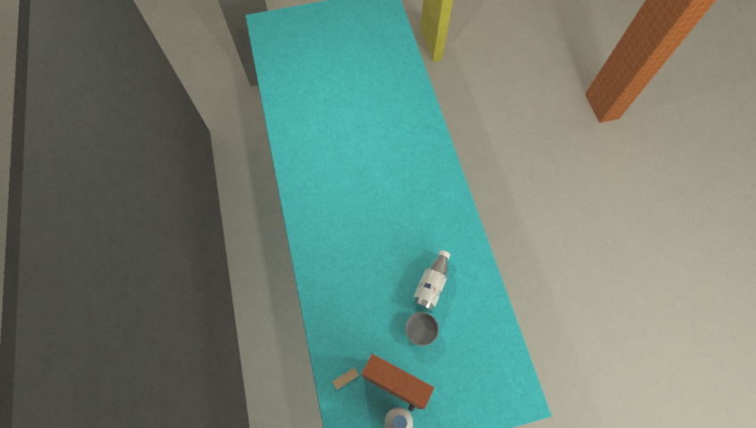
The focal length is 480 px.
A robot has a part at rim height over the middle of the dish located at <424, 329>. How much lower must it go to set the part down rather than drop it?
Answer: 1.1 in
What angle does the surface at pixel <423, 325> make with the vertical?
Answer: 90°
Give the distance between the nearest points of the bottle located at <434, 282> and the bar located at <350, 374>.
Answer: 8.4 in
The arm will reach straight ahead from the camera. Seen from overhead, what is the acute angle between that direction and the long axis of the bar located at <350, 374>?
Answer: 58°
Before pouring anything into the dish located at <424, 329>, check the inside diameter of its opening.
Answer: 3.1 in
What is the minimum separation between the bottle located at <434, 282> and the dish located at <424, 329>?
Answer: 0.3 in
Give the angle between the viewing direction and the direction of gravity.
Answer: 23°
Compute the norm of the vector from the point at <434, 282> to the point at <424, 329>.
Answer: 4.9 in
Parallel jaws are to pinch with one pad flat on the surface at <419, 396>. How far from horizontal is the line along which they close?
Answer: 90°
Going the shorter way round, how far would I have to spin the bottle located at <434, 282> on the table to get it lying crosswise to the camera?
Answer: 65°
